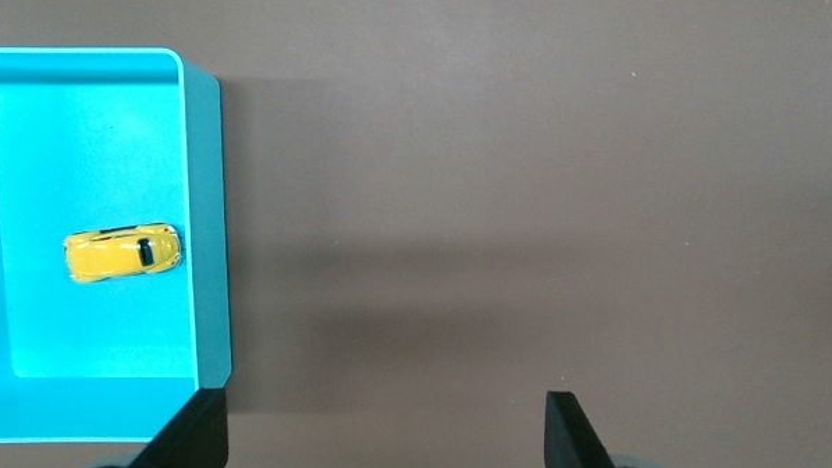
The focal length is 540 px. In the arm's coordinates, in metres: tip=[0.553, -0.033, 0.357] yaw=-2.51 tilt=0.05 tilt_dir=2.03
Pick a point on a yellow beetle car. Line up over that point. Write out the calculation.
Yellow beetle car: pixel (132, 250)
Going straight down, the gripper lands at: (416, 208)
Error right in the image ≈ -0.256 m
Error up in the image ≈ -0.027 m
Image right, in the arm's axes = (cos(yaw), sin(yaw)) = (cos(-2.51), sin(-2.51)) = (-0.807, -0.590)
Image up, in the arm's axes = (-sin(yaw), cos(yaw)) = (0.590, -0.807)
Move = error right * image right + error up * image up = -0.256 * (-0.807, -0.590) + (-0.027) * (0.590, -0.807) = (0.191, 0.173) m
Goal = tip + move = (0.553, -0.033) + (0.191, 0.173) = (0.744, 0.140) m
Length of the move = sqrt(0.191^2 + 0.173^2) = 0.258 m
Lined up before the move (within 0.02 m)? 0.258 >= 0.02, so no
